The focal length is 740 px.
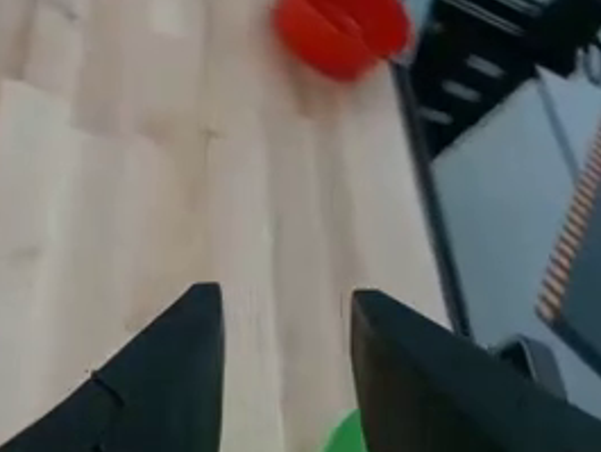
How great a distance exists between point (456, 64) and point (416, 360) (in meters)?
0.764

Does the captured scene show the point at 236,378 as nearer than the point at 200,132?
Yes

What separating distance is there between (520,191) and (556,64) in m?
1.513

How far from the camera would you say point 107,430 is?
0.064 m

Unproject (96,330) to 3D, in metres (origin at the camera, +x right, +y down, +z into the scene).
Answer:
(-0.102, 0.052, 0.359)

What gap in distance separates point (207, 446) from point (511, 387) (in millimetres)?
35

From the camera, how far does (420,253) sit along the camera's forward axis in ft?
1.766

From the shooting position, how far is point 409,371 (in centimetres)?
8.3

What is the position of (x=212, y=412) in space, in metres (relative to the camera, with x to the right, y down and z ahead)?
(-0.011, 0.022, 0.089)

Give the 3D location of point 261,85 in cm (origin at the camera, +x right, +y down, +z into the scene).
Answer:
(-3.0, -10.4, 53.9)

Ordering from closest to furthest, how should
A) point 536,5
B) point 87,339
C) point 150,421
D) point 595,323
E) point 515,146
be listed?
point 150,421
point 87,339
point 536,5
point 595,323
point 515,146

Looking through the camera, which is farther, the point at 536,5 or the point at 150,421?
the point at 536,5

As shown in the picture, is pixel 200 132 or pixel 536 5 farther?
pixel 536 5

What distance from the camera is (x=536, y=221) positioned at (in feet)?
7.378

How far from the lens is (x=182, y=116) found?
1.554ft

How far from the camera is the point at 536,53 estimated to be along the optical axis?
2.694ft

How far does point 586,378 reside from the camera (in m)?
1.862

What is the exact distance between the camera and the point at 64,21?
0.457m

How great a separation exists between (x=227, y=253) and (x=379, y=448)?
0.345 meters

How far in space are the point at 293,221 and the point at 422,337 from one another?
393 mm

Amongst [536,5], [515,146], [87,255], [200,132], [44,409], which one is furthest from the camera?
[515,146]

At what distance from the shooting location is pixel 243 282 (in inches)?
16.91

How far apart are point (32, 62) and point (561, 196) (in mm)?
2241
